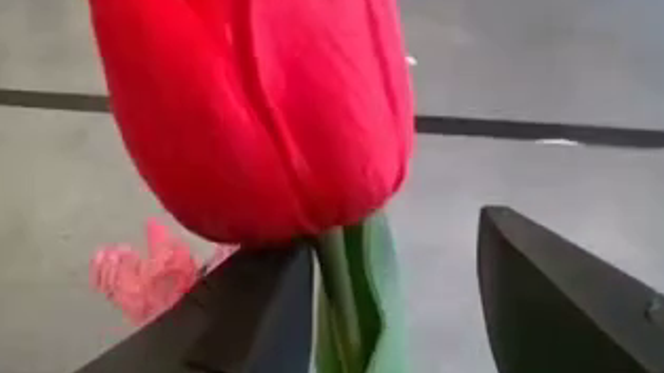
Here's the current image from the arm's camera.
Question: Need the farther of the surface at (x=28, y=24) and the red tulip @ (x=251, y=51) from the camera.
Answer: The surface at (x=28, y=24).

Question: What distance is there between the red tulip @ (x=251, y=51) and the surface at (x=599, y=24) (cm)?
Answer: Around 222.1 cm.

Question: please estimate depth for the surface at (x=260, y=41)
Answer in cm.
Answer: Around 8.3 cm.

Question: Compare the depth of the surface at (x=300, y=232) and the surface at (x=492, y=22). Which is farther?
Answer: The surface at (x=492, y=22).

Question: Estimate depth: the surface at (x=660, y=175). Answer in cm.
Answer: Around 165.2 cm.

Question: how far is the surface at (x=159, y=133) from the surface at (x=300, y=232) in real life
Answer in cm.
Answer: Around 2.2 cm.

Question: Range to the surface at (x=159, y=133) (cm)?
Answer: Around 8.7 cm.

